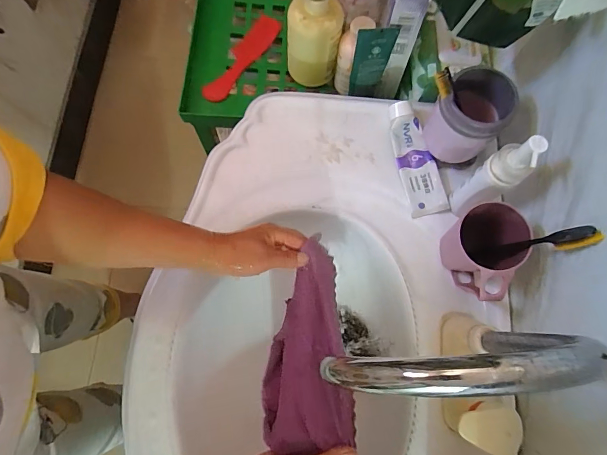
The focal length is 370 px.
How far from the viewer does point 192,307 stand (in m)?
0.51

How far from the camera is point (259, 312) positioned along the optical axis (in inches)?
24.96

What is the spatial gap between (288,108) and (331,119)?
0.07m

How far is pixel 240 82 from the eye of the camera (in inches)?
27.17

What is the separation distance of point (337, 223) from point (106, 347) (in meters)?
0.88

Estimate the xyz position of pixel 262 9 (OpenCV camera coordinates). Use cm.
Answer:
(-8.3, -44.1, 75.1)

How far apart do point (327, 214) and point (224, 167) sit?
0.532ft

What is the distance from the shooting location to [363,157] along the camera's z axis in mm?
544

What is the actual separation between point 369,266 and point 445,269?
10.2 centimetres

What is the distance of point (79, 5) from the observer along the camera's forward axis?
4.016 feet

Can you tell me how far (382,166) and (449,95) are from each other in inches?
5.75

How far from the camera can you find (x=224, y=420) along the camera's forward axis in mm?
538

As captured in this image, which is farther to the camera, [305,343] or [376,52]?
[376,52]

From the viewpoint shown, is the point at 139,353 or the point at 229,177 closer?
the point at 139,353

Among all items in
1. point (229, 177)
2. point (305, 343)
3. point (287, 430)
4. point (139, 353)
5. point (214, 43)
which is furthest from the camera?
point (214, 43)

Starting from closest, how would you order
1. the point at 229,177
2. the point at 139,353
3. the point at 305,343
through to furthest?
the point at 305,343 < the point at 139,353 < the point at 229,177

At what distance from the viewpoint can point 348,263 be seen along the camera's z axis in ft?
1.87

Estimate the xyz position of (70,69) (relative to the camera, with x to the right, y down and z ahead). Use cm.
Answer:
(-74.8, -50.8, 118.8)

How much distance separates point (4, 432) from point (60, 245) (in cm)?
15.0

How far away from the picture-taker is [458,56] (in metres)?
0.56

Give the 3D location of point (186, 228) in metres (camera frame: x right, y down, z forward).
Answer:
(-0.124, 0.001, 0.395)

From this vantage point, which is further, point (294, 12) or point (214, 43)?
point (214, 43)

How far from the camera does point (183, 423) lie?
53.1 cm
